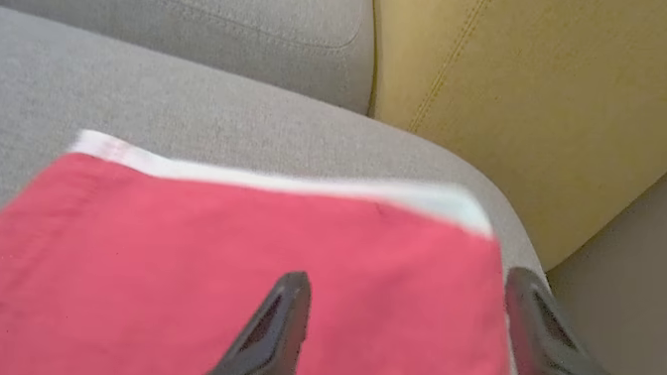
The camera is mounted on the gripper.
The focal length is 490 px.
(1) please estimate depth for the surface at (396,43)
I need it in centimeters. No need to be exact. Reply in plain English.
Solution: I'd say 51 cm.
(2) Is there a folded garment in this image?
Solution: yes
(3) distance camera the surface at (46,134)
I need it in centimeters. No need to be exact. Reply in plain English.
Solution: Its depth is about 26 cm.
